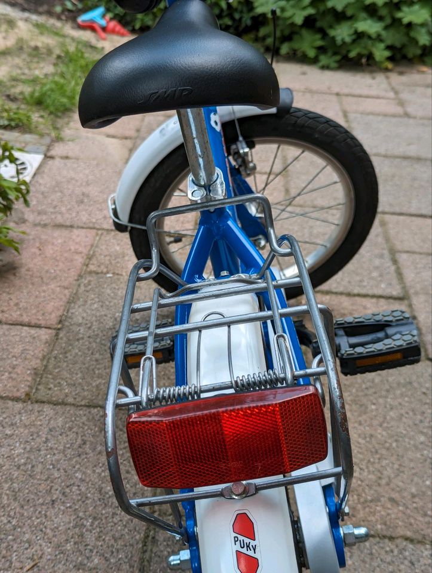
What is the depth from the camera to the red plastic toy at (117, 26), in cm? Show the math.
Opposite edges: (104, 30), (131, 34)
True size across the line of sight ≈ 22.2 cm
Size in the image = sqrt((131 - 104)^2 + (34 - 30)^2) = 27 px
Focal length ≈ 490 px
Depth = focal length * true size / size in the image = 490 * 22.2 / 27 = 402.9 cm
